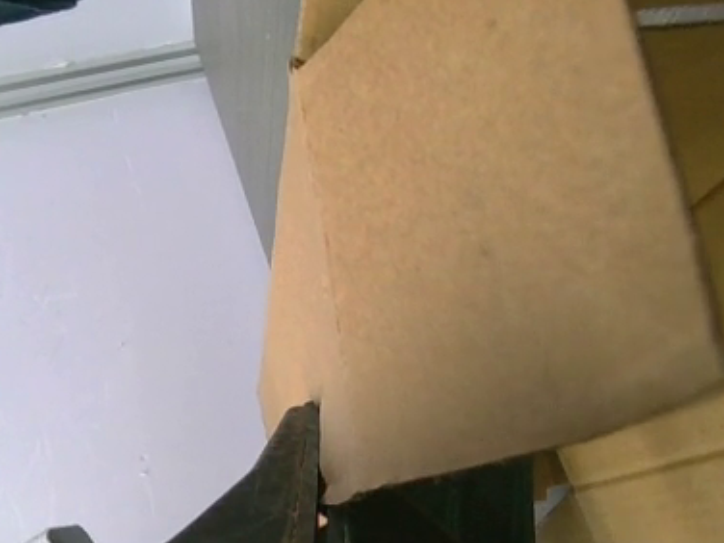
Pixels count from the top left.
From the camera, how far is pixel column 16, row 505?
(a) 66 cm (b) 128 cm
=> a
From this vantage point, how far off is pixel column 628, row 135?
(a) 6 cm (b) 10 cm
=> a
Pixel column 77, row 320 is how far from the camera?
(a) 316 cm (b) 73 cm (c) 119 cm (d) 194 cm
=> b
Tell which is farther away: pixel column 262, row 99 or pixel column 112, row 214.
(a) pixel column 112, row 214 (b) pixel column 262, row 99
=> a
